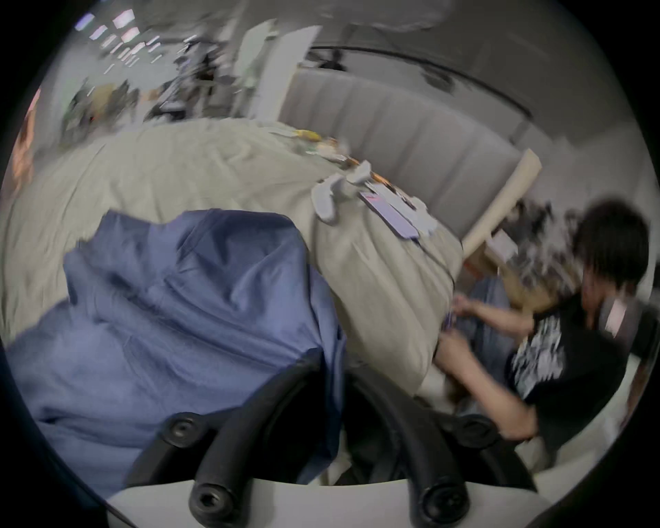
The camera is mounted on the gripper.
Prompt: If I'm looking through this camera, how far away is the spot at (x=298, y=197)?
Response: Estimated at 0.321 m.

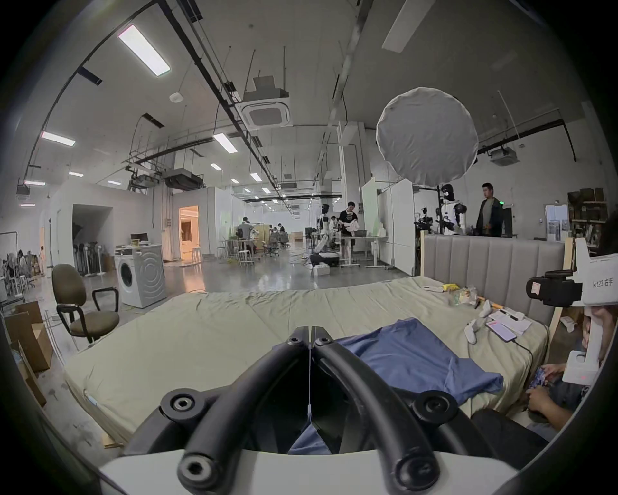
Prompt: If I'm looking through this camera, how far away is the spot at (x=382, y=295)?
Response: Estimated at 1.049 m.

